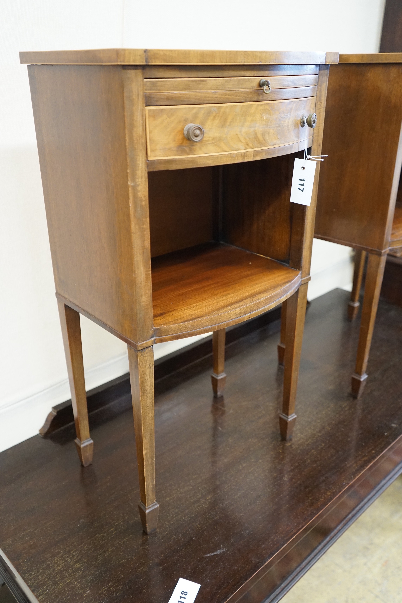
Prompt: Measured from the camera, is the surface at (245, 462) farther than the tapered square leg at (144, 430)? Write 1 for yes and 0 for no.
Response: 1

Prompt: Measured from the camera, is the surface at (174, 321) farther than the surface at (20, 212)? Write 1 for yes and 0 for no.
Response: 0

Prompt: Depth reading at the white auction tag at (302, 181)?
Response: 1.25 m

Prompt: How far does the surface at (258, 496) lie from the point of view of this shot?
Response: 1.32 m

